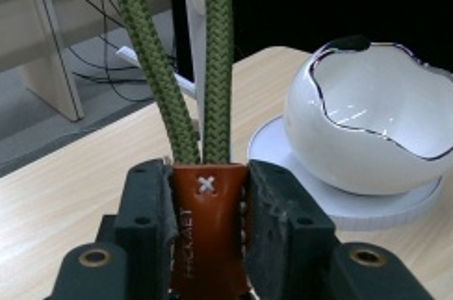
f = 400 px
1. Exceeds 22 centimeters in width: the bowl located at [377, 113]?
no
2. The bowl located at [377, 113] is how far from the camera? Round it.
14 inches
